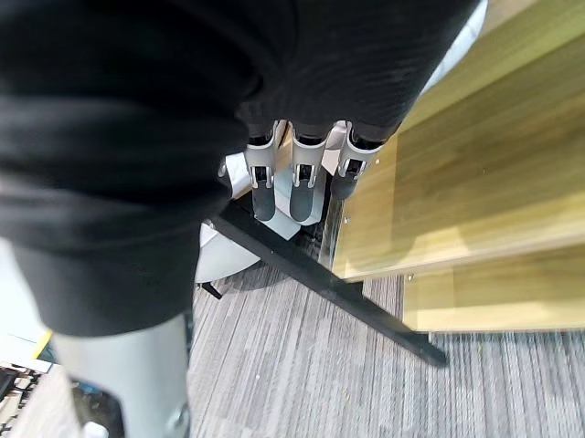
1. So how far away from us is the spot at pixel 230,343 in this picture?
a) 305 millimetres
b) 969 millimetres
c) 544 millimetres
b) 969 millimetres
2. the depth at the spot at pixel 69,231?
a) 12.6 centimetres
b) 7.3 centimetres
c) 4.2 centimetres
c) 4.2 centimetres
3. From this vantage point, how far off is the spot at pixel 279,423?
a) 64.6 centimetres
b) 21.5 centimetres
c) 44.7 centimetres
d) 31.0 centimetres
a) 64.6 centimetres
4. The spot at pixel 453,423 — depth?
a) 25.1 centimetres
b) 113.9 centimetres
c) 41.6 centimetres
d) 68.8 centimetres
c) 41.6 centimetres
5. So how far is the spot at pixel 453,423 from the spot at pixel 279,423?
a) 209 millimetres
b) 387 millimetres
b) 387 millimetres
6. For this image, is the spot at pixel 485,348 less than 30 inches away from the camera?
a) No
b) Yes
b) Yes
